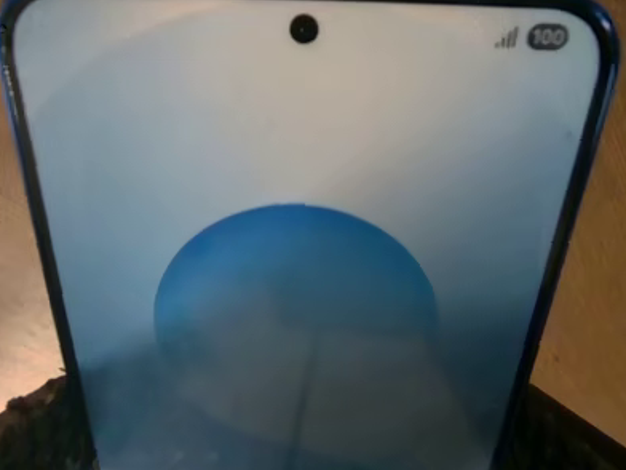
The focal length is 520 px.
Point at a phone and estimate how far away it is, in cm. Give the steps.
Pixel: (305, 176)
Edges: (37, 242), (567, 242)
Span in pixels = 567 - 37 = 530 px
True span: about 7.5 cm
Depth = focal length * true span / span in pixels = 520 * 7.5 / 530 = 7.4 cm
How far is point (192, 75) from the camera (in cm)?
6.3
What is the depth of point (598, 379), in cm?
34.5
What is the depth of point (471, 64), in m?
0.061
